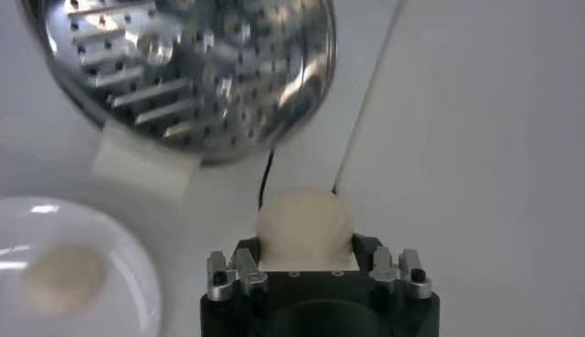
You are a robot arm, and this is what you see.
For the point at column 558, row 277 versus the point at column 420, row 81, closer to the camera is the point at column 420, row 81.
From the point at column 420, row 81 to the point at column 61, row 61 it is 611 millimeters.
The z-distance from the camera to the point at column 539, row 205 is 793 millimeters.
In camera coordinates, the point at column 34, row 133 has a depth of 386 millimeters.
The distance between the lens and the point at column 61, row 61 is 277 millimeters.
